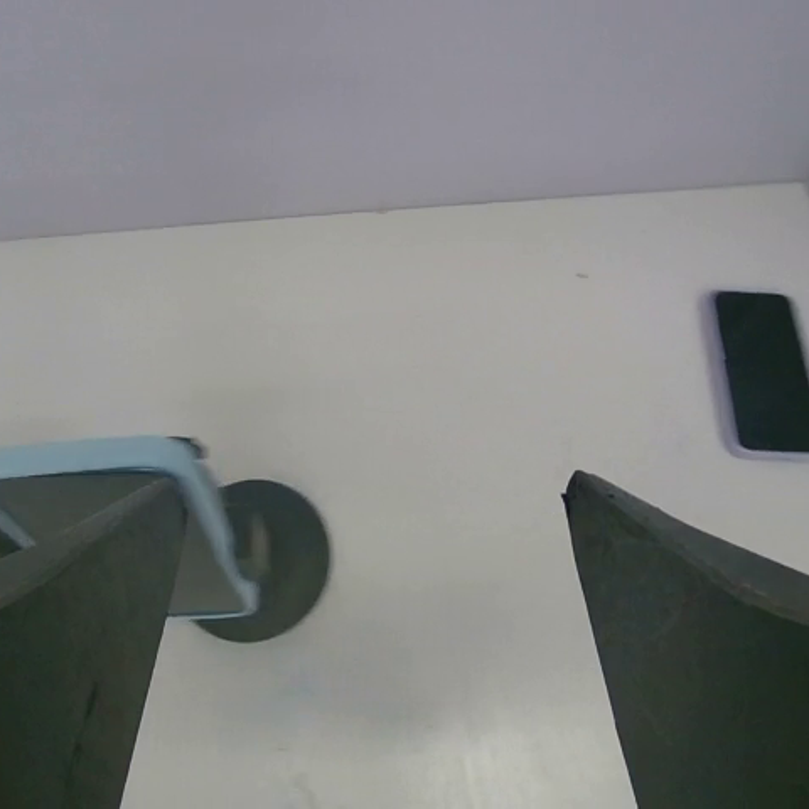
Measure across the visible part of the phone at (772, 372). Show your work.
Actual size ≈ 7.1 cm
Endpoints: (722, 379), (807, 368)
Apparent size = sqrt((807 - 722)^2 + (379 - 368)^2) = 86 px
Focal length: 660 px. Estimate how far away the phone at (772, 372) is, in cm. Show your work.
Distance from the camera = focal length * actual size / apparent size = 660 * 7.1 / 86 = 54.5 cm
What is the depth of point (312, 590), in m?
0.447
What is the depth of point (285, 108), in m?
0.499
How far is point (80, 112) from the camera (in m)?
0.486
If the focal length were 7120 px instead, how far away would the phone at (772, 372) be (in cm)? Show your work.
Distance from the camera = focal length * actual size / apparent size = 7120 * 7.1 / 86 = 587.8 cm
